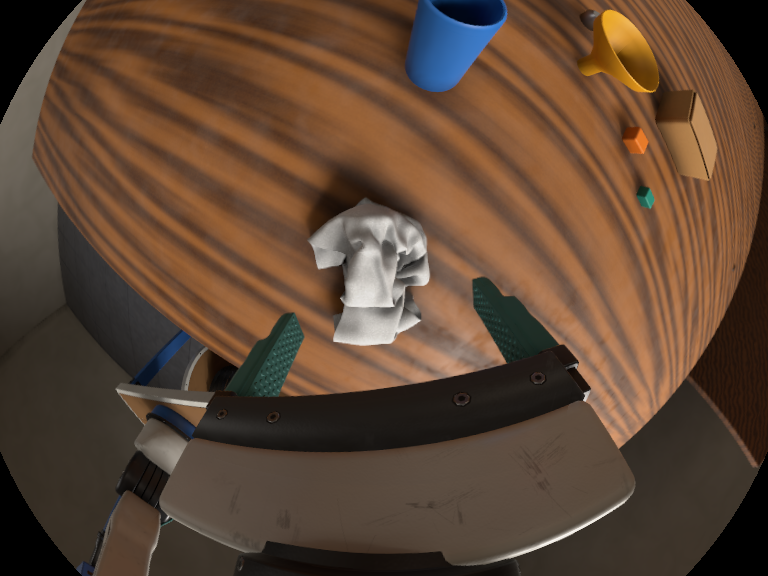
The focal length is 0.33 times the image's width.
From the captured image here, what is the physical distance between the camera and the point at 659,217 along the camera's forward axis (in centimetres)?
23.1

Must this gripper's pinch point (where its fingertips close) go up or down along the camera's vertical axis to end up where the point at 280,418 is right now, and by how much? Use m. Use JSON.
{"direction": "down", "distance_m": 0.022}

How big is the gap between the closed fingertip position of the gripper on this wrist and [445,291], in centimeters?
15.9

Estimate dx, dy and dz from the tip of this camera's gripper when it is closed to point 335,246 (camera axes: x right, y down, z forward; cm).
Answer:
(-4.8, -5.5, 9.6)

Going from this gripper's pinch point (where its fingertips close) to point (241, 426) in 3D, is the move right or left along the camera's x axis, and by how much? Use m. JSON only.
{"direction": "left", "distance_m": 0.040}

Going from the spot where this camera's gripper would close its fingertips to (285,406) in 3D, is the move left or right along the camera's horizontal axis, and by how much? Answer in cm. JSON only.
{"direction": "left", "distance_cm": 2.8}

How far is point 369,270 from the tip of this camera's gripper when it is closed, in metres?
0.075

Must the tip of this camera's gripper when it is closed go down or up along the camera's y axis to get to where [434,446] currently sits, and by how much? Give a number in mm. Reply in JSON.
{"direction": "down", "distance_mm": 19}

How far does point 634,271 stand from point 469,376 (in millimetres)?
459

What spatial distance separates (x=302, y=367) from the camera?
1.134 feet

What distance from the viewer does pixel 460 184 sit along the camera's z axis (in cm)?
24.1

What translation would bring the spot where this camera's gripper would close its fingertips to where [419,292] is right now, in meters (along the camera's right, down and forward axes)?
(0.042, -0.008, 0.141)

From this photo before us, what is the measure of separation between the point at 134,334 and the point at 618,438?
124.49 inches

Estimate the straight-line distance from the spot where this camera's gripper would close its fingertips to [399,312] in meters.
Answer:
0.105

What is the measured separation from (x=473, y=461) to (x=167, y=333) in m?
2.059

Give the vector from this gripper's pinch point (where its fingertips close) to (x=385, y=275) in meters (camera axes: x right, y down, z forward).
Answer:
(0.002, -0.024, 0.067)

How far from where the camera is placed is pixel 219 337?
32.9cm

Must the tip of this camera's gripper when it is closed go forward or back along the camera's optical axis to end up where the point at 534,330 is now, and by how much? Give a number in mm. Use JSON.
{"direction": "back", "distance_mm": 66}

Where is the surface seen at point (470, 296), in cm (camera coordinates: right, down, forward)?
(10.6, 1.0, 29.5)

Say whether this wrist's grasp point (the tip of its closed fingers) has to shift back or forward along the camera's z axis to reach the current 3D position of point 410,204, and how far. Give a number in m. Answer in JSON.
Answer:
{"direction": "forward", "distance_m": 0.100}
